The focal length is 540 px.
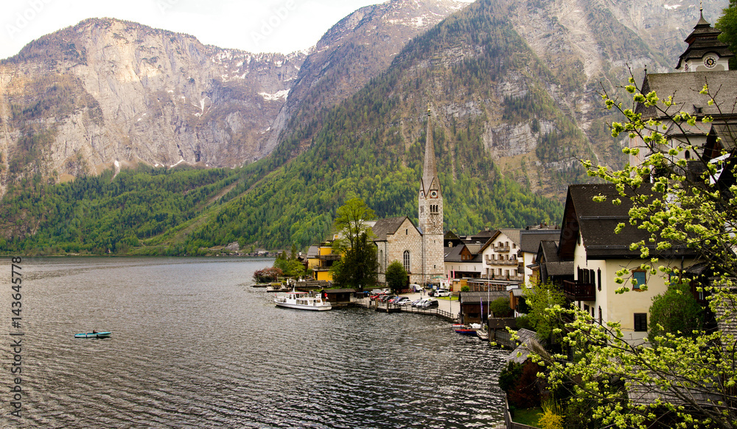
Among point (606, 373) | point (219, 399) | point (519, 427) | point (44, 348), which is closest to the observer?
point (606, 373)

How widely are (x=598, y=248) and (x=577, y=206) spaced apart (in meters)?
3.44

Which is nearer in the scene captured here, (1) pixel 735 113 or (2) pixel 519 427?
(2) pixel 519 427

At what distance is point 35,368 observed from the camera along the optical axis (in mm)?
50219

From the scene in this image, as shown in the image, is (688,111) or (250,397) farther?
(688,111)

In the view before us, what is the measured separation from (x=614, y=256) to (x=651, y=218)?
84.1 ft

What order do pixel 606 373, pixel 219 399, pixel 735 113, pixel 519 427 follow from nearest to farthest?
1. pixel 606 373
2. pixel 519 427
3. pixel 219 399
4. pixel 735 113

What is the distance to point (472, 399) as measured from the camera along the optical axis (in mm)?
38188

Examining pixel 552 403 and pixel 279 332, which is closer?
pixel 552 403

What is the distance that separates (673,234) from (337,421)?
29.4 m

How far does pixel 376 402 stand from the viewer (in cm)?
3909

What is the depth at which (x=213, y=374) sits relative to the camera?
47844 mm

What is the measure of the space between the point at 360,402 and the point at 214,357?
22.1 m

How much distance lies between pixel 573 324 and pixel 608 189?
1071 inches

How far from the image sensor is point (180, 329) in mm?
71875

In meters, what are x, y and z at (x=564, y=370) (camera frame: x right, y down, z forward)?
(4.37, 3.48, 11.95)

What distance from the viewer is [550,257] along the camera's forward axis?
50031 mm

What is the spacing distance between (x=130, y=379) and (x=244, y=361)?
10632 mm

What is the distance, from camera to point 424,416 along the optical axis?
35344 mm

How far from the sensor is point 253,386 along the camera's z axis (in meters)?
44.0

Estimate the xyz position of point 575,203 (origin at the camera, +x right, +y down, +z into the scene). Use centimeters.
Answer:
(1403, -78, 3634)

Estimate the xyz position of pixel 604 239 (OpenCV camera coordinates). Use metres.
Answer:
(15.24, 1.59, 34.56)

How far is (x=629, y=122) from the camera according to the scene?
1041 cm
